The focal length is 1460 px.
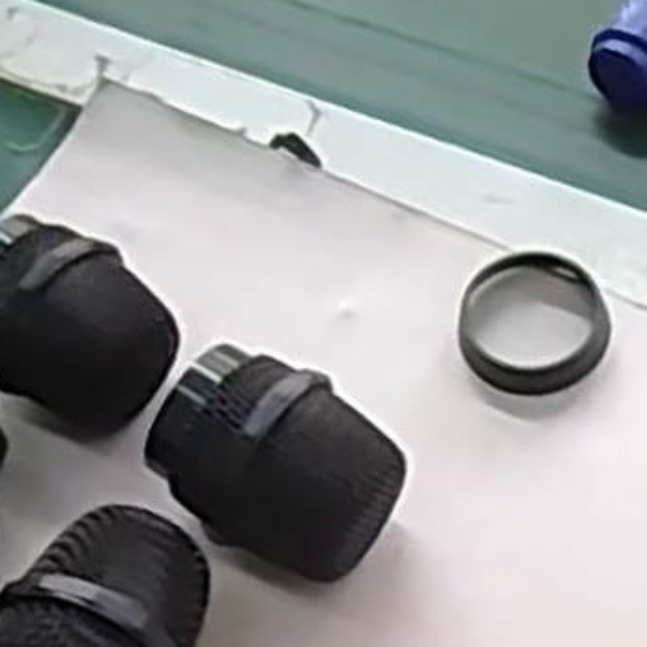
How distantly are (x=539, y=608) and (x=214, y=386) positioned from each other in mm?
101

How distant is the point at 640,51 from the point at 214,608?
0.23 meters

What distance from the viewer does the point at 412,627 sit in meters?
0.38

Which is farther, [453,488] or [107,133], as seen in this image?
[107,133]

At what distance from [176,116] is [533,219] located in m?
0.13

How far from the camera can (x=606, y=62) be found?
18.74 inches

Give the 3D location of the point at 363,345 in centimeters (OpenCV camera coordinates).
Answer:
(1.2, 0.6, 43.4)

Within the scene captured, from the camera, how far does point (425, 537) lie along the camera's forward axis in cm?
39.3

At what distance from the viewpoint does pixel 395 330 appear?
435 mm

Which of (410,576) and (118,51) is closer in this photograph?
(410,576)

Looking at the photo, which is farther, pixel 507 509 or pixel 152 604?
pixel 507 509

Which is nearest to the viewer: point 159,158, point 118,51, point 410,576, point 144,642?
point 144,642

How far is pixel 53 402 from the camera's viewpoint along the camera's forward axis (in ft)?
1.41

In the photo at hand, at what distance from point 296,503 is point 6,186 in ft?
0.60

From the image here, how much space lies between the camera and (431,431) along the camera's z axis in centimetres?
41.1

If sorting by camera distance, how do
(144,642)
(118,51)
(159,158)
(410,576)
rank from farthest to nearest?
(118,51), (159,158), (410,576), (144,642)

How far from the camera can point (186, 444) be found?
1.221 feet

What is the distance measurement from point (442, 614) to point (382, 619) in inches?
0.61

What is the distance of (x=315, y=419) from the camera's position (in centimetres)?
37.3

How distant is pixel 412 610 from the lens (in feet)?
1.26

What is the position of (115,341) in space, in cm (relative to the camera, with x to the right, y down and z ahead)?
(-5.8, 0.5, 41.6)

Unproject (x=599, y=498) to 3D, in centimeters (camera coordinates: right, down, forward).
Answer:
(7.4, 4.7, 39.2)

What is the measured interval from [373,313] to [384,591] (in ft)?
0.30
